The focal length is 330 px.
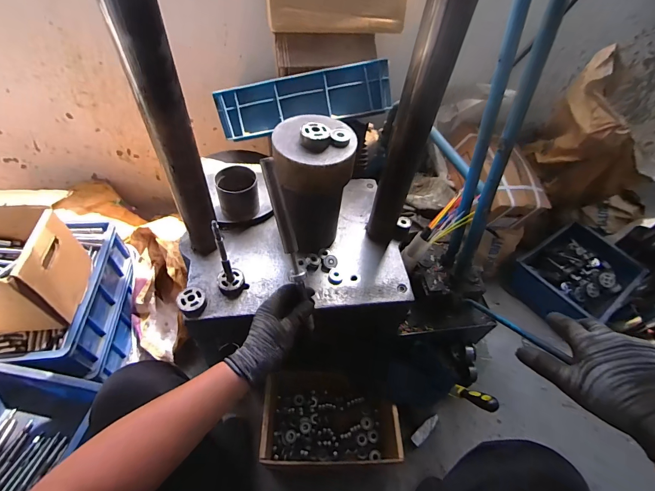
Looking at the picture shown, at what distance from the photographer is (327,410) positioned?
2.900ft

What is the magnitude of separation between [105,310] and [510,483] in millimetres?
960

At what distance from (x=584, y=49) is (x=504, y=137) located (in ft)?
2.841

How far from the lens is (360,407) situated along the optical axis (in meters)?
0.890

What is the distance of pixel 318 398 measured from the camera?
0.901 metres

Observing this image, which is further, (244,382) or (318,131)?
(318,131)

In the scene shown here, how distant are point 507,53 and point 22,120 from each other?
1294 millimetres

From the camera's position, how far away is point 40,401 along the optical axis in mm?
741

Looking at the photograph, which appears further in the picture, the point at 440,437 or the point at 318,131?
the point at 440,437

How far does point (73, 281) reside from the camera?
2.455ft

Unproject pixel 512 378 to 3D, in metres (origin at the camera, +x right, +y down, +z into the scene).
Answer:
(0.556, 0.399, 0.986)

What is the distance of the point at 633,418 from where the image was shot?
12.31 inches

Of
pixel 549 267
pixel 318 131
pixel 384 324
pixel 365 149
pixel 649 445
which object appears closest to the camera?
pixel 649 445

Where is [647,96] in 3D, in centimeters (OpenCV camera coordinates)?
(120.0, -56.0, 123.4)

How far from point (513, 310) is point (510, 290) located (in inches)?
2.75

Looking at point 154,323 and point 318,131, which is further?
point 154,323

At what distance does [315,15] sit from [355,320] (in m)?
0.756

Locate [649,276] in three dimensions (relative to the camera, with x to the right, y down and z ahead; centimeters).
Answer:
(112.0, 10.7, 114.2)

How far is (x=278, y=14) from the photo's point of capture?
70.1 cm

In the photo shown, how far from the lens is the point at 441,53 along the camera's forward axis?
1.482 ft

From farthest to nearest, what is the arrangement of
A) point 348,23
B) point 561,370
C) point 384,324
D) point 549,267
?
point 549,267 > point 384,324 > point 348,23 > point 561,370

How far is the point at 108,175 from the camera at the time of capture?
3.876ft

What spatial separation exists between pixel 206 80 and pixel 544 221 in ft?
4.134
